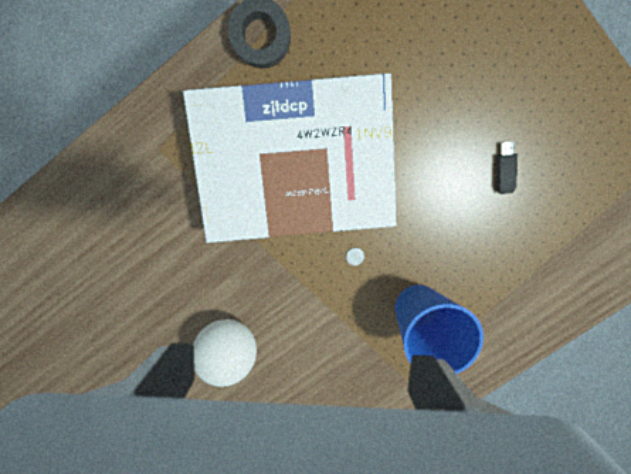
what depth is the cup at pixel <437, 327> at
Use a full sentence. The cup at pixel <437, 327> has a depth from the camera of 0.390 metres.
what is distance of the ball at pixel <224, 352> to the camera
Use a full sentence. The camera sees the ball at pixel <224, 352> at a depth of 0.341 metres.
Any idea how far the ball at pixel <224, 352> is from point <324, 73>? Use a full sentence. The distance of the ball at pixel <224, 352> from point <324, 73> is about 0.291 metres.
